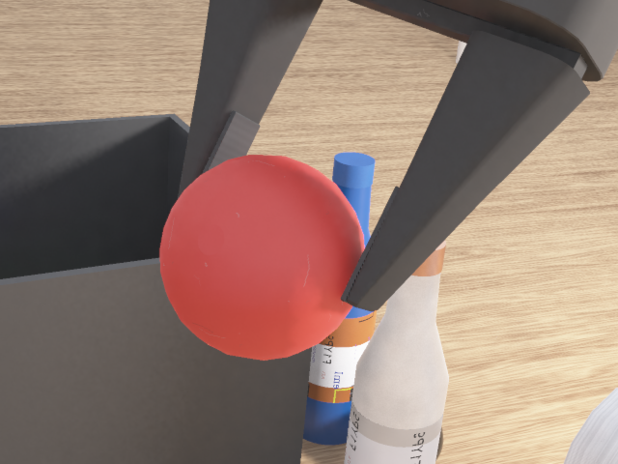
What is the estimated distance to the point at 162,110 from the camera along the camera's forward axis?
1538 millimetres

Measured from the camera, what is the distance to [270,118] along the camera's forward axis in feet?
5.088

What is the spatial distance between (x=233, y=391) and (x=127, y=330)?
9.0 cm

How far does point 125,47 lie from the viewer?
1.878 metres

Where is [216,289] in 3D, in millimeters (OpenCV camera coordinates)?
(-25, 15, 264)

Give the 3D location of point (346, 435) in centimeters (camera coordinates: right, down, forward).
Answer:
(3.0, 16.2, 77.9)

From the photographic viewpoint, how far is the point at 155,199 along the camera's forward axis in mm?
825

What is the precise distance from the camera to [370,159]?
2.340 ft

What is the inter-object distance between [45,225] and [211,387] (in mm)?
257

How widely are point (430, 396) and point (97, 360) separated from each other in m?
0.202

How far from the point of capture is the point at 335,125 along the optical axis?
5.078 feet

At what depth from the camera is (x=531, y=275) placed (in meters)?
1.101

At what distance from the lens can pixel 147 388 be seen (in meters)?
0.585

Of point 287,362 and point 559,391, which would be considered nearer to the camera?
point 287,362

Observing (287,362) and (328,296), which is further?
(287,362)

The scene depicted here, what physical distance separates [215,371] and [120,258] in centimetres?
25.8
